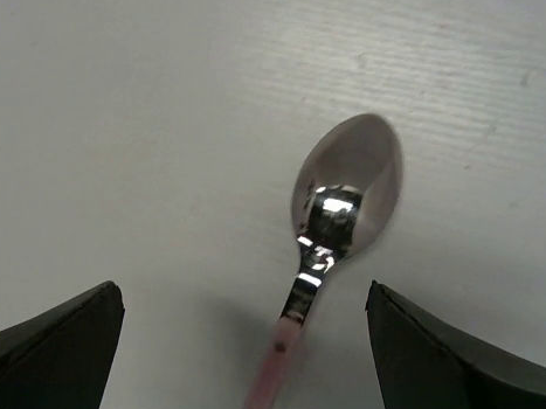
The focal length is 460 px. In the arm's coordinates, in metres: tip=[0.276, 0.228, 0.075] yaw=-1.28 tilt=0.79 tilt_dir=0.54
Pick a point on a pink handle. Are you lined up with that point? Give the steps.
Pink handle: at (258, 403)
Spot straight below the gripper: (282, 263)
Error right in the picture ≈ -0.010 m
Error up in the picture ≈ -0.069 m
Picture right, in the arm's axes = (cos(yaw), sin(yaw)) = (cos(-1.28), sin(-1.28)) = (0.287, -0.958)
Picture up, in the arm's axes = (-sin(yaw), cos(yaw)) = (0.958, 0.287)
Move = error right × picture right + error up × picture up = -0.010 × (0.287, -0.958) + (-0.069) × (0.958, 0.287) = (-0.069, -0.010) m
Target = tip + move = (0.276, 0.228) + (-0.069, -0.010) = (0.207, 0.218) m
Length of the move = √((-0.069)² + (-0.010)²) = 0.070 m
Lined up (within 0.02 m)? 0.070 ≥ 0.02, so no
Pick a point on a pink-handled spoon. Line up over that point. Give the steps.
Pink-handled spoon: at (347, 189)
Spot straight below the gripper: (282, 263)
Error right in the picture ≈ 0.029 m
Error up in the picture ≈ 0.034 m
Picture right, in the arm's axes = (cos(yaw), sin(yaw)) = (cos(-1.28), sin(-1.28)) = (0.287, -0.958)
Picture up, in the arm's axes = (-sin(yaw), cos(yaw)) = (0.958, 0.287)
Move = error right × picture right + error up × picture up = 0.029 × (0.287, -0.958) + 0.034 × (0.958, 0.287) = (0.041, -0.018) m
Target = tip + move = (0.276, 0.228) + (0.041, -0.018) = (0.317, 0.210) m
Length of the move = √(0.041² + (-0.018)²) = 0.045 m
Already lined up (within 0.02 m)? 0.045 ≥ 0.02, so no
